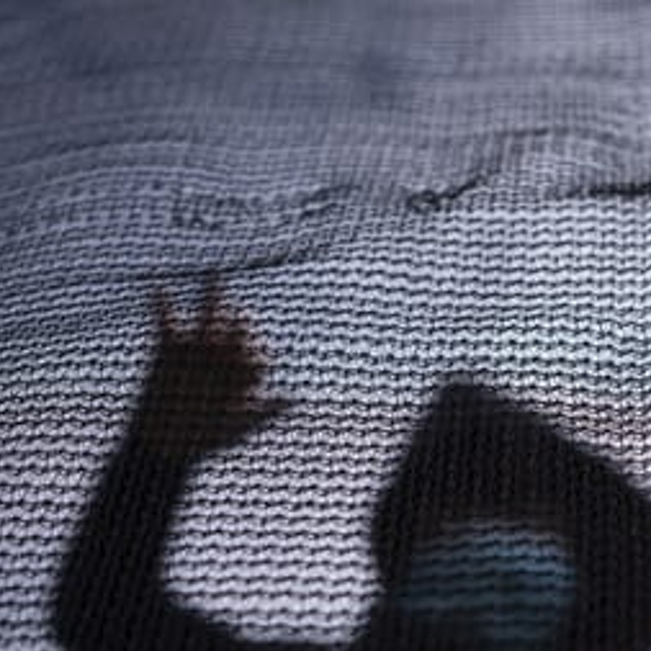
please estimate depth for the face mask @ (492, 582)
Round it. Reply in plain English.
The camera depth at the face mask @ (492, 582) is 5 ft.

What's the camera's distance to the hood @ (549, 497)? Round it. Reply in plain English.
From the lens, the hood @ (549, 497) is about 6 ft away.

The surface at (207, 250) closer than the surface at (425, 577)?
no

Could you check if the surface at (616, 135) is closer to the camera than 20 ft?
yes

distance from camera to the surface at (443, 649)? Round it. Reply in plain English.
Measured from the camera, the surface at (443, 649) is 5 ft away.

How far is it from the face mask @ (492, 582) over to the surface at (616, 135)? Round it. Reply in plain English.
The surface at (616, 135) lies at a distance from the face mask @ (492, 582) of about 2 ft.

